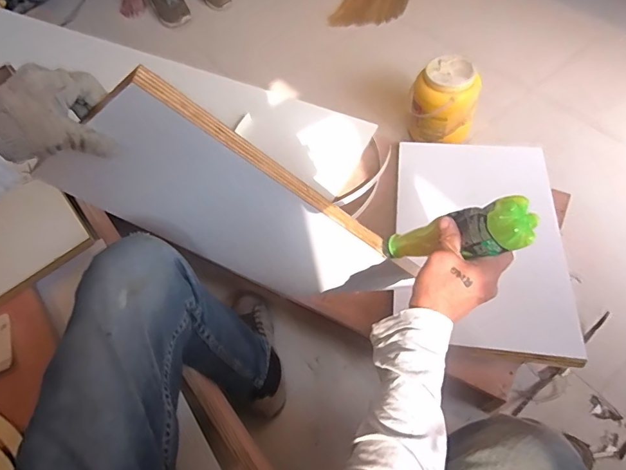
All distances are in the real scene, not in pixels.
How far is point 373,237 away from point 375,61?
1.054m

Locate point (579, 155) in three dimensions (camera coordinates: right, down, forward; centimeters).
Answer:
(70.4, -21.0, 112.4)

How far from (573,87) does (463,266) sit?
110.5cm

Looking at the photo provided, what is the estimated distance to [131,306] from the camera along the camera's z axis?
1.551 ft

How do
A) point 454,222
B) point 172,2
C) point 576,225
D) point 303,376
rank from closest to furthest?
point 454,222
point 303,376
point 576,225
point 172,2

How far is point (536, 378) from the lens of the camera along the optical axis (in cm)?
85.9

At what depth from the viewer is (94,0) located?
182.2 centimetres

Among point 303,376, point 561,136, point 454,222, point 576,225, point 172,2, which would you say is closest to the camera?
point 454,222

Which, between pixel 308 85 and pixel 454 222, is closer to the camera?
pixel 454 222

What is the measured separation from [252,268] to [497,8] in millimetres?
1283

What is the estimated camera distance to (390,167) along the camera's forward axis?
0.985 meters

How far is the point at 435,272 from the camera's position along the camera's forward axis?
43.1 cm

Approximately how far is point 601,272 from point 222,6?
1.495 metres

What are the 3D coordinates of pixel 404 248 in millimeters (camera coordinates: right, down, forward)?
(117, 17, 542)

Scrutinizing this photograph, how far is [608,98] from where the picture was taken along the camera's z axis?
120.7 centimetres

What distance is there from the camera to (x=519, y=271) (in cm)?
78.6

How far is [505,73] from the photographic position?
129.4 cm

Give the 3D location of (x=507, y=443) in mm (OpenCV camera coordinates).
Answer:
(169, 181, 369)

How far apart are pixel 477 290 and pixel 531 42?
4.112 ft

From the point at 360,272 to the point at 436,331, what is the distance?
0.242 meters

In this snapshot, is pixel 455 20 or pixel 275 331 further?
pixel 455 20

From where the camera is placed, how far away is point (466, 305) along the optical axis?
0.427 m

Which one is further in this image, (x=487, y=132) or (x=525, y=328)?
(x=487, y=132)
